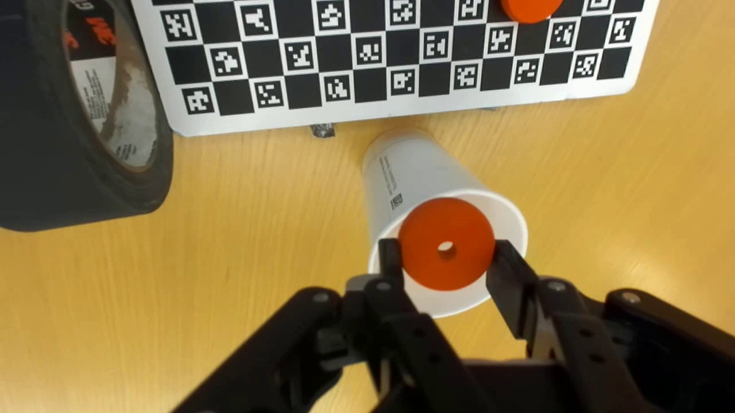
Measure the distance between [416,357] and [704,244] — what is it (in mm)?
478

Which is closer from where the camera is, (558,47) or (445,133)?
(558,47)

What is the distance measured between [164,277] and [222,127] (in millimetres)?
150

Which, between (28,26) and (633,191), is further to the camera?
(633,191)

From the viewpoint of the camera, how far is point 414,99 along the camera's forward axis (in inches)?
10.31

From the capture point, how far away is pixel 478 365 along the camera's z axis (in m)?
0.096

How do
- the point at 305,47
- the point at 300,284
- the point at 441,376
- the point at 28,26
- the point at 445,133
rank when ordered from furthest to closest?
1. the point at 300,284
2. the point at 445,133
3. the point at 305,47
4. the point at 28,26
5. the point at 441,376

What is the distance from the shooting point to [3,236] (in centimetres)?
28.6

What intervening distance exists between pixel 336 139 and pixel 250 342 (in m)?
0.206

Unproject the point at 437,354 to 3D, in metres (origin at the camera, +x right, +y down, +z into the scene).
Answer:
(0.015, 0.031, 0.090)

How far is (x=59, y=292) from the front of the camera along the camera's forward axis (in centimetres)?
32.1

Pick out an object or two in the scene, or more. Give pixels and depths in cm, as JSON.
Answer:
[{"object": "orange disc", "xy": [447, 218], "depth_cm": 16.6}, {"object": "white cup", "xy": [402, 171], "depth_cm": 23.5}]

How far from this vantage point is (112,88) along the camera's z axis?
0.224 m

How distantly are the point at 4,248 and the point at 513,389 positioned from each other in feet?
1.143

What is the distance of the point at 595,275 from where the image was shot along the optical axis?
430 millimetres

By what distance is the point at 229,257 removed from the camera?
1.087 ft

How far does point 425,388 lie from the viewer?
7.8cm

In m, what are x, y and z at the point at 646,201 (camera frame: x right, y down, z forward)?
(0.250, -0.007, 0.380)
